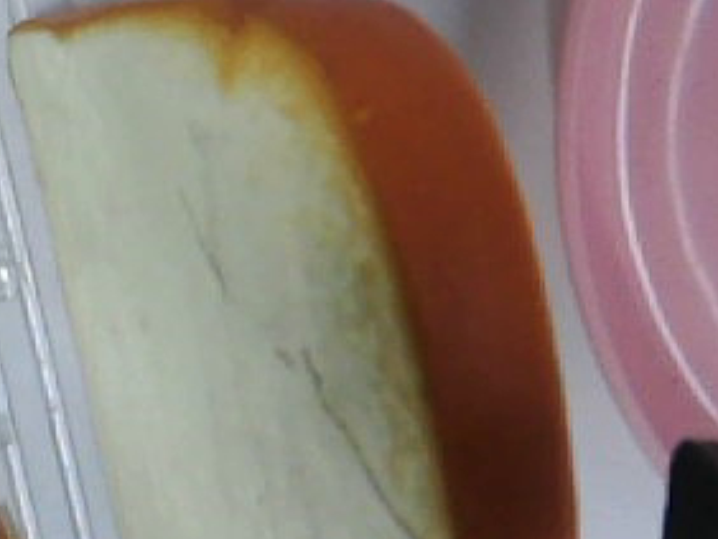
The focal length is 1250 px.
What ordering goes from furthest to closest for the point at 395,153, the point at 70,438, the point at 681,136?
1. the point at 70,438
2. the point at 681,136
3. the point at 395,153

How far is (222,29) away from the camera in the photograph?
14.6cm

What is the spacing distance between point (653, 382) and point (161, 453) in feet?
0.304

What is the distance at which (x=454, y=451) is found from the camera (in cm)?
13.2

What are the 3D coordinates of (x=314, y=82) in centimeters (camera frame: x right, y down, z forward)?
(-0.5, -2.0, 13.2)

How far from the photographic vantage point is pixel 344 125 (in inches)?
5.12

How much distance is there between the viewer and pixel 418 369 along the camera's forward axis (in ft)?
0.428

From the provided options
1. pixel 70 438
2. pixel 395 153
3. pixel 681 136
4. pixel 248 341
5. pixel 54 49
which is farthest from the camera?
pixel 70 438

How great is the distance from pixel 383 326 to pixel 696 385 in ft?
0.427

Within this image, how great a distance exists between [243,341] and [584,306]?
0.086 metres

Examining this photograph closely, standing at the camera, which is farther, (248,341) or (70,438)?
(70,438)

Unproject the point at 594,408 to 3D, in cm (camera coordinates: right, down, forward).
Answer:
(4.8, 2.8, 25.9)

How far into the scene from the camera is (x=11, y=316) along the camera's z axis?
0.258 meters

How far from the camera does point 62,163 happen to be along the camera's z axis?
22.4 centimetres

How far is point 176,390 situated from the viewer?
7.70 inches

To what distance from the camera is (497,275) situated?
0.134 m

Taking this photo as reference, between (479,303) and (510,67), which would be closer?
(479,303)

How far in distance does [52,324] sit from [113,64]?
0.293ft

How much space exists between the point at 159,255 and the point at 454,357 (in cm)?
6.9

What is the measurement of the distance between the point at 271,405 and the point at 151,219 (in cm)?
4.0

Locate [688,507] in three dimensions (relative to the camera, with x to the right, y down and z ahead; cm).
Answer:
(2.9, 2.1, 11.5)

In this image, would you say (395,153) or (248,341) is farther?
(248,341)

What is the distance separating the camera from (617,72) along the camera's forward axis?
0.227 meters
